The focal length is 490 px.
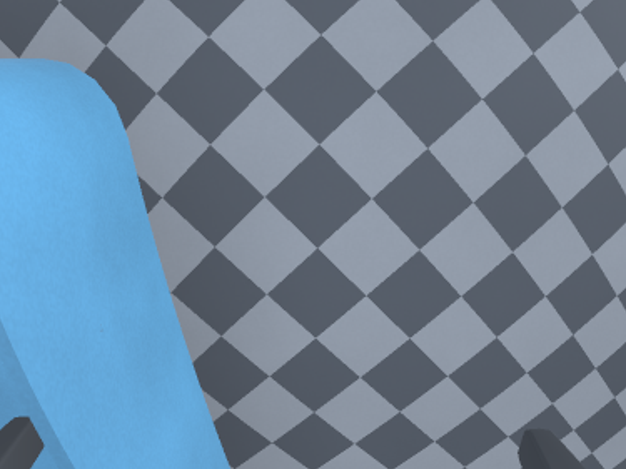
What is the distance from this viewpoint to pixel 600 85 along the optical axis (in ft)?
0.323

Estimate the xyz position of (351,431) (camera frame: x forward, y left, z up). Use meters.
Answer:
(0.128, -0.011, -0.055)

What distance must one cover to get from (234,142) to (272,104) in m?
0.012

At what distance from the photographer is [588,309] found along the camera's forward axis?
0.382ft

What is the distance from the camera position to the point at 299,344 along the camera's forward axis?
4.70 inches

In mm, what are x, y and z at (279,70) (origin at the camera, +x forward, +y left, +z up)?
(99, 7, 35)

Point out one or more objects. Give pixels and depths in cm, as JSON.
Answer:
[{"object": "bin", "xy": [57, 327], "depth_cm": 6.4}]

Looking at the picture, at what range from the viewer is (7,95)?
2.52 inches

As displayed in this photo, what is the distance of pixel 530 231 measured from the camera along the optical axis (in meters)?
0.110

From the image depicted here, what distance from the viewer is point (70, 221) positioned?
7.4 cm

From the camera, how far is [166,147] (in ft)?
0.341

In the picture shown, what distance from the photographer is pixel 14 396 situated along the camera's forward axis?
12.3cm
